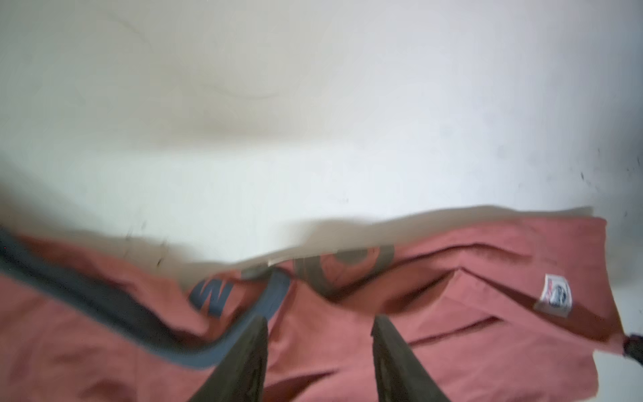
- Compute the lateral displacement of the white label seen at <554, 303> from the center of the fingertips. Report lengths in cm. Roughly is fine.
- 26 cm right.
- Compute the lateral displacement of the cloth seen at <503, 328> from the center of the fingertips. Report lengths in cm. Roughly is fine.
- 21 cm right.
- What depth would a depth sensor at the camera report for the white label seen at <554, 303>? Report lengths in cm. Roughly is fine.
- ~25 cm.
- Quick check: fingertips to the cloth seen at <503, 328>, along the approach axis, how far? Report lengths in cm. Roughly is fine.
- ~11 cm.
